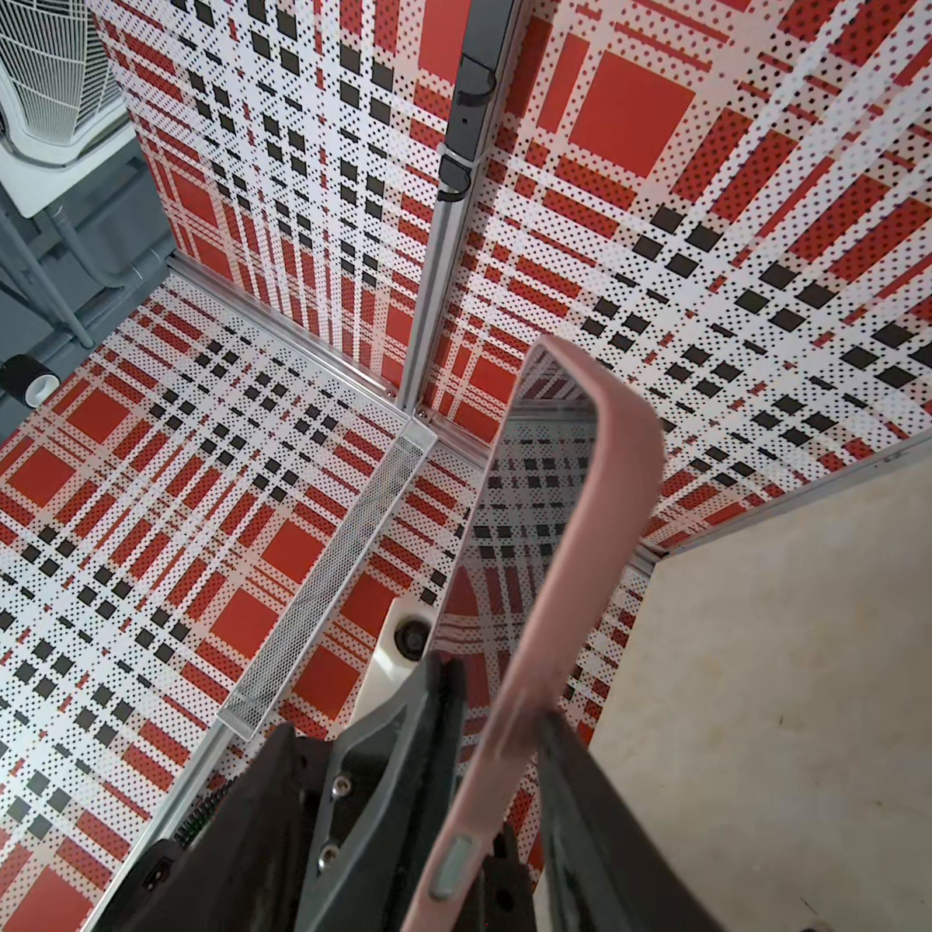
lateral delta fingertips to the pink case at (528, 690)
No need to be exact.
2 cm right
